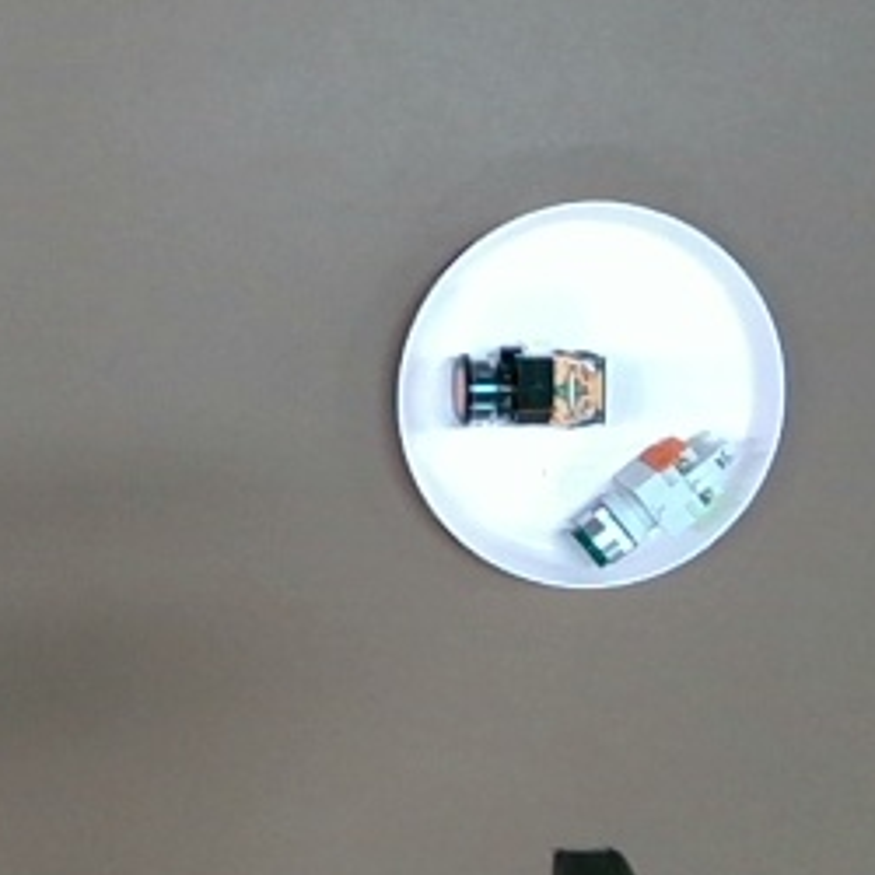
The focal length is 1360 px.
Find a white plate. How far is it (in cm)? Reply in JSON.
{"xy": [628, 285], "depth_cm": 64.8}
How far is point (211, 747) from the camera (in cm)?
67.3
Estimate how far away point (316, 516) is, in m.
0.66
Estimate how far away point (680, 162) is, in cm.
64.7
